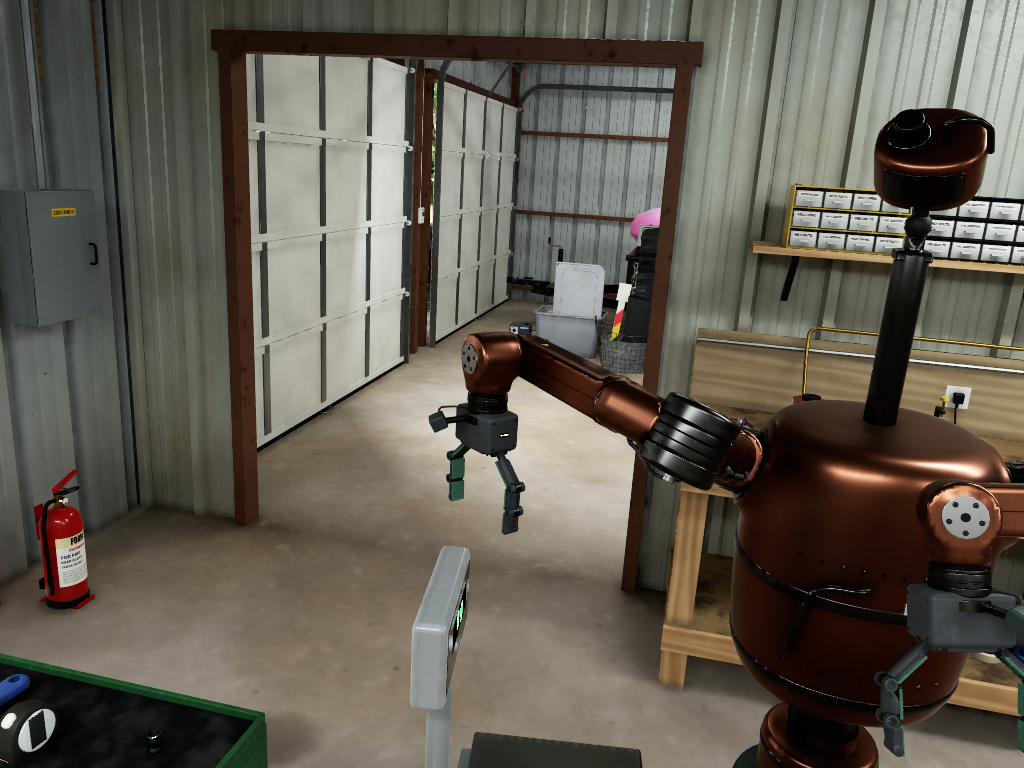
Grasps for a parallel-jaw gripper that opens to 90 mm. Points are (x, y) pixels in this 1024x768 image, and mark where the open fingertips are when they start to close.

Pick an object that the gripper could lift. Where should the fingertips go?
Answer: [[138, 751], [170, 743]]

